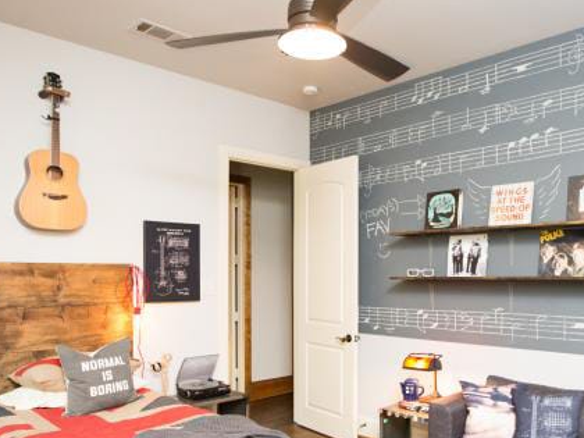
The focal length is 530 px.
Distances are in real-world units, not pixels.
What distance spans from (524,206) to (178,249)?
8.16 feet

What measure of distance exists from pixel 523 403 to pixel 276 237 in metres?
3.77

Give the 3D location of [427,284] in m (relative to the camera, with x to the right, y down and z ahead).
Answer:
(1.04, 0.50, 3.92)

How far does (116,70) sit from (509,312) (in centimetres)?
313

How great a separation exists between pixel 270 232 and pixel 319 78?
2328 mm

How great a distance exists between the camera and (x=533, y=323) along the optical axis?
127 inches

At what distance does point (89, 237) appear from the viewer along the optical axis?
146 inches

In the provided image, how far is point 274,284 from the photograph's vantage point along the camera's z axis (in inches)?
240

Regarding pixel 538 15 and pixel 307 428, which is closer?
pixel 538 15

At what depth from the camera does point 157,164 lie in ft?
13.3

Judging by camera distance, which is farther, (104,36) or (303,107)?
(303,107)

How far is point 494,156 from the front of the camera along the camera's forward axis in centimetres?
359

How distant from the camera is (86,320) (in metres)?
3.59

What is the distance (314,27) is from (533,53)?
1.96 meters

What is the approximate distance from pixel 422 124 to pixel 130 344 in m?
2.62

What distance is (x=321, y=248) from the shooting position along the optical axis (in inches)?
177

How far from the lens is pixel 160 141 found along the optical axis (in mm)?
4082

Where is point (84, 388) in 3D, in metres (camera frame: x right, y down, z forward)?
(-1.10, 0.92, 2.93)

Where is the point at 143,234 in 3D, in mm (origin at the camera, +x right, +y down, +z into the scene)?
(-1028, 126, 3939)

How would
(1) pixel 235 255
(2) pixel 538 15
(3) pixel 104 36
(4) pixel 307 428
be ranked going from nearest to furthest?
(2) pixel 538 15 < (3) pixel 104 36 < (4) pixel 307 428 < (1) pixel 235 255

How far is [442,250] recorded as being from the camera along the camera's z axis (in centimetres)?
381

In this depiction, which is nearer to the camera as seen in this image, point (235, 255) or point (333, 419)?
point (333, 419)

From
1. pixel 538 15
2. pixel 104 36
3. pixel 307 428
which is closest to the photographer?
pixel 538 15
